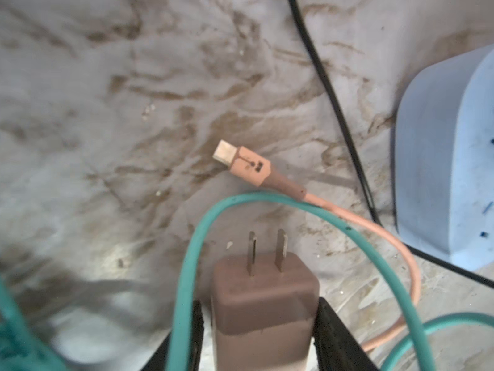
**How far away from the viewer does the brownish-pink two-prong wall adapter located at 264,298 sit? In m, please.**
~0.077 meters.

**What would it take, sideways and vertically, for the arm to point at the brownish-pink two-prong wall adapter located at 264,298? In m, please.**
0.004 meters right, then 0.021 meters up.

